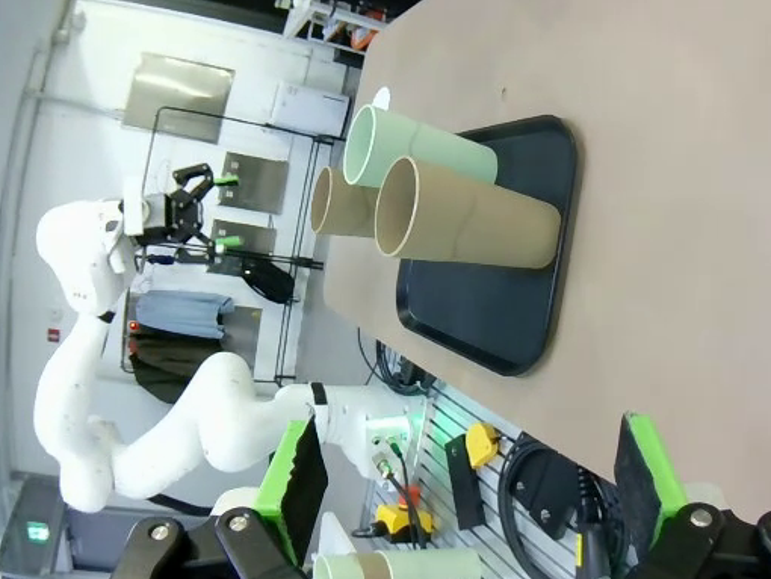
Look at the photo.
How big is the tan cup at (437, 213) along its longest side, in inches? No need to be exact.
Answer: 7 inches
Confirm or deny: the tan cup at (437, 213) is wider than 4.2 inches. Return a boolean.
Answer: false
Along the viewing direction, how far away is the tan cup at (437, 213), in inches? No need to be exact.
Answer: 17 inches
